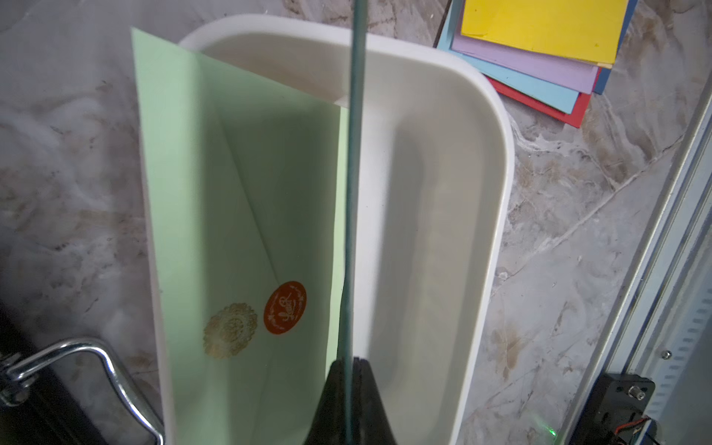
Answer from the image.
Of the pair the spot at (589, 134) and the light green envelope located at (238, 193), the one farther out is the spot at (589, 134).
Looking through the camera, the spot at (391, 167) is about 6.9 inches away.
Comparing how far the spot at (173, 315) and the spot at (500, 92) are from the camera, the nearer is the spot at (173, 315).
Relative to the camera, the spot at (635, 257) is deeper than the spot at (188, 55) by 6.0 inches.
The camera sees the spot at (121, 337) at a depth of 6.7 inches.
